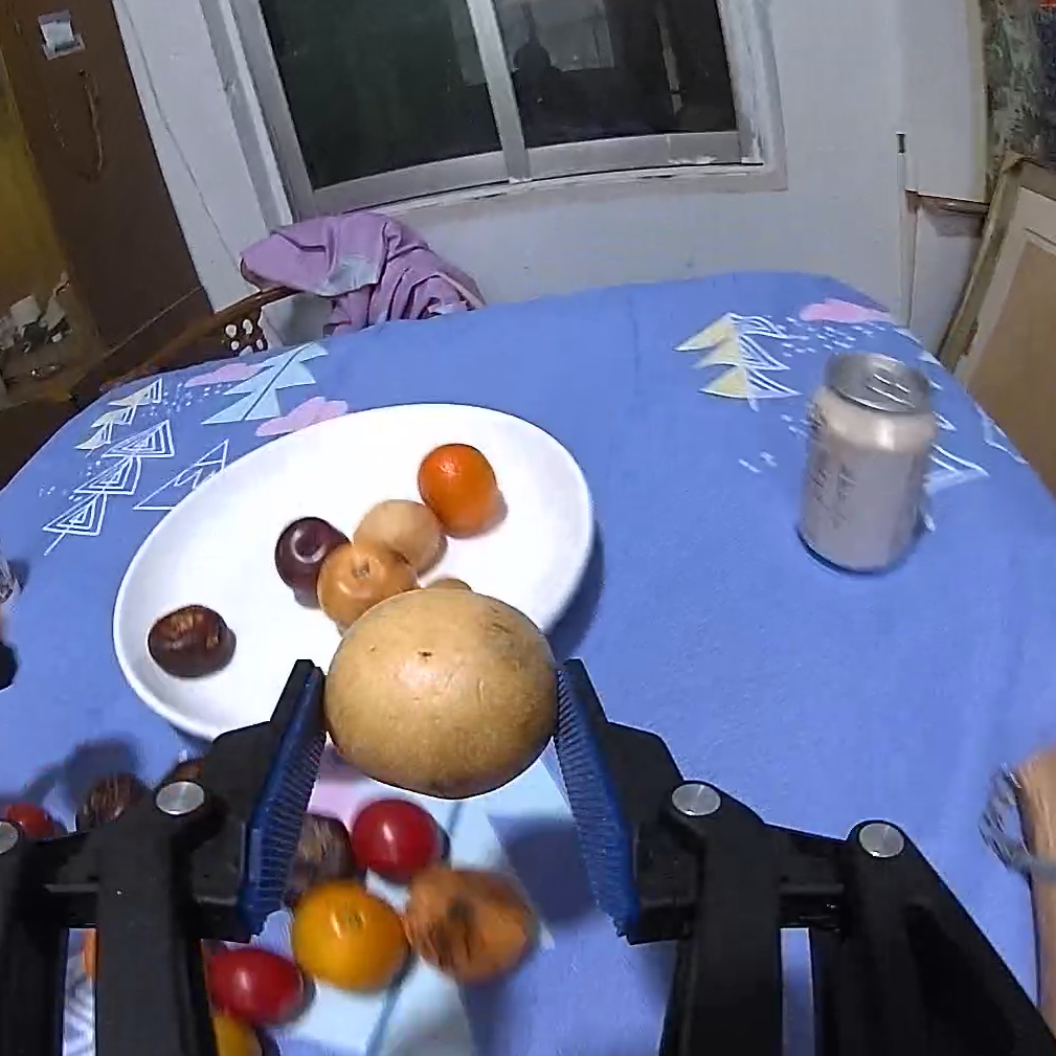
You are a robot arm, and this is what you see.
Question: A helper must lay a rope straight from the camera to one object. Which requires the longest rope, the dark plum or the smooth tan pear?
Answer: The dark plum

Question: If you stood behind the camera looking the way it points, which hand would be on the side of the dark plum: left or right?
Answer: Left

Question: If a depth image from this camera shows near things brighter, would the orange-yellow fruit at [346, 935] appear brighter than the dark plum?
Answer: Yes

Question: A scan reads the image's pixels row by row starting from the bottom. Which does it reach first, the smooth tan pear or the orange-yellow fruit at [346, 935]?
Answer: The orange-yellow fruit

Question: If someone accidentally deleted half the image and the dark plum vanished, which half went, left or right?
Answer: Left

